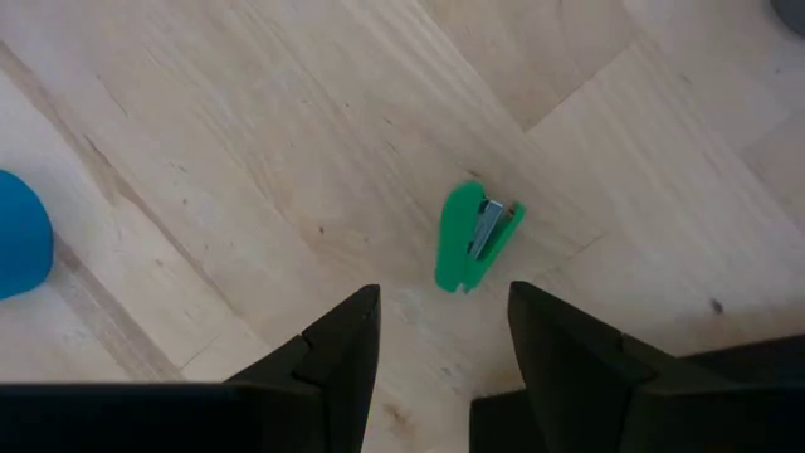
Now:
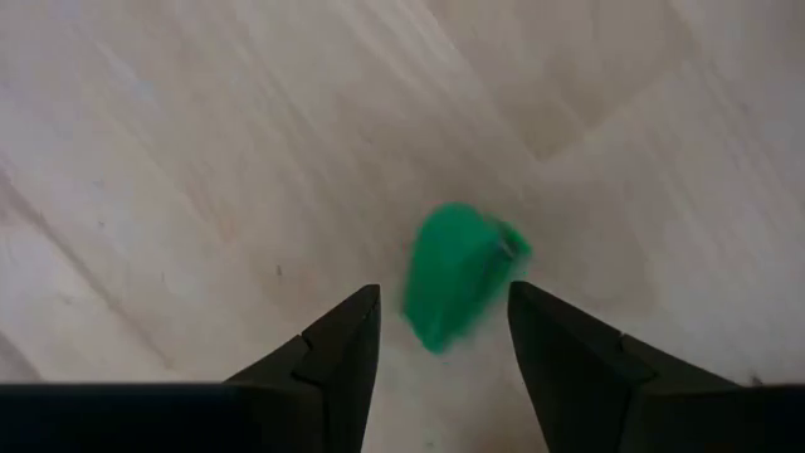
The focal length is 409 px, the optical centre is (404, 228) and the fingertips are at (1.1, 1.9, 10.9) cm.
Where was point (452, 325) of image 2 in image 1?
[466, 280]
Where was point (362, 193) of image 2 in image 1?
[388, 166]
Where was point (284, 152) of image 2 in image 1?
[326, 138]
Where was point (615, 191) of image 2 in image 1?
[587, 152]
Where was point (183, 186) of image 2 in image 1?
[246, 169]
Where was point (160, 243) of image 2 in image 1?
[230, 214]
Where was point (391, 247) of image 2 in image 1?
[412, 208]
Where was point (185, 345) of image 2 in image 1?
[251, 296]
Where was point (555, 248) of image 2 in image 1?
[544, 203]
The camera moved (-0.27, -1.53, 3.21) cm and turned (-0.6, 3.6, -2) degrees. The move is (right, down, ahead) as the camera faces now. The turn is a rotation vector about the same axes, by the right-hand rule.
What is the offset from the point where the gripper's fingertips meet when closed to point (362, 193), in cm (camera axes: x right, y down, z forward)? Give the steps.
In image 1: (388, 166)
Lens distortion: small
With the camera's turn undone = (388, 166) rotated by (0.6, -3.6, 2) degrees = (364, 160)
Disparity in y = 160 - 193 = -33 px
Pixels from centre = 160 - 228 = -68 px
Depth = (focal length * move down - pixels from centre * move ahead) / disparity = (409 * (-1.53) - (-68) * 3.21) / (-33) = (-625.77 - (-218.28)) / (-33) = -407.49 / (-33) = 12.3 cm
Right of the camera = (x - centre x) * depth / focal length = (362 - 404) * 12.3 / 409 = -1.3 cm
Down from the camera = (y - centre y) * depth / focal length = (193 - 228) * 12.3 / 409 = -1.1 cm
From the fingertips = (right, down, depth) - fingertips = (-1.3, -1.1, 12.3) - (1.1, 1.9, 10.9) = (-2.4, -3.0, 1.4) cm
Between the fingers? no
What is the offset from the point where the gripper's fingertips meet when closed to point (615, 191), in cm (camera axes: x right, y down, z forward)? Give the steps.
In image 1: (587, 152)
Lens distortion: small
With the camera's turn undone = (587, 152) rotated by (0.6, -3.6, 2) degrees = (560, 155)
Disparity in x = 560 - 615 = -55 px
Pixels from centre = 560 - 404 = 156 px
Depth = (focal length * move right - pixels from centre * move ahead) / disparity = (409 * (-0.27) - 156 * 3.21) / (-55) = (-110.43 - 500.76) / (-55) = -611.19 / (-55) = 11.1 cm
Right of the camera = (x - centre x) * depth / focal length = (615 - 404) * 11.1 / 409 = 5.7 cm
Down from the camera = (y - centre y) * depth / focal length = (191 - 228) * 11.1 / 409 = -1.0 cm
From the fingertips = (right, down, depth) - fingertips = (5.7, -1.0, 11.1) - (1.1, 1.9, 10.9) = (4.6, -2.9, 0.2) cm
Between the fingers? no
